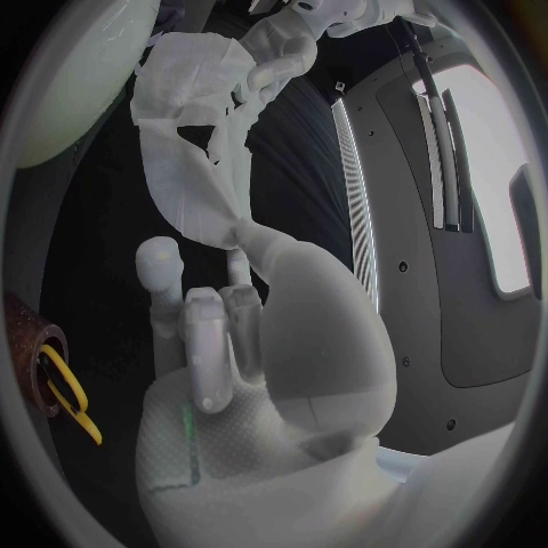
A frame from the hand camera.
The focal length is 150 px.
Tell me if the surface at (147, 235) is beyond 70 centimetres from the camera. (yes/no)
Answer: No.
